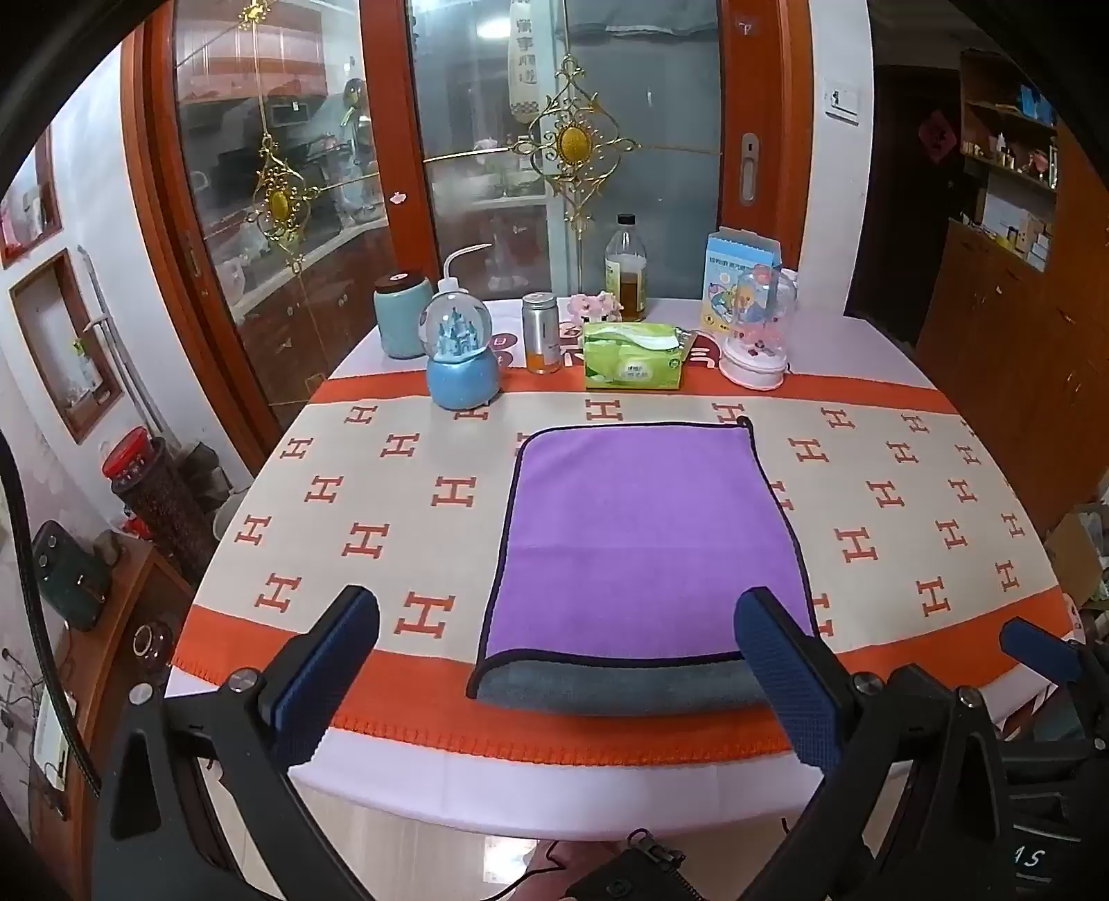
**Question:** Would it be a mistake to say the green tissue pack is bigger than the purple towel @ x=637, y=533?
**Answer:** Yes.

**Question:** Would placing the purple towel @ x=637, y=533 require less free space than placing the green tissue pack?
**Answer:** No.

**Question:** If the snow globe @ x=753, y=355 were shoved to the left across the picture, would it head toward the edge or the middle?
**Answer:** The middle.

